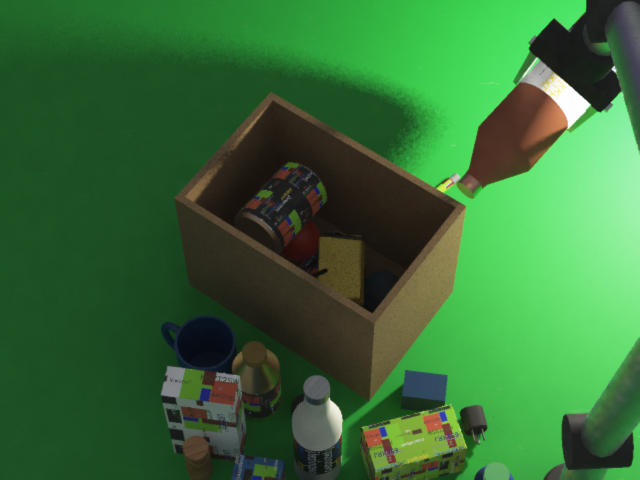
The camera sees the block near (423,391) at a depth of 1.80 m.
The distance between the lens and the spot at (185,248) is 1.84 m.
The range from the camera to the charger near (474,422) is 1.80 m.
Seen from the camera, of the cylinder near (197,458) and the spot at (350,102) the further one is the spot at (350,102).
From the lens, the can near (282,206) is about 1.78 m away.
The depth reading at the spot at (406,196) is 1.79 m.
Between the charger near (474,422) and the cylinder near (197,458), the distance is 0.36 m.
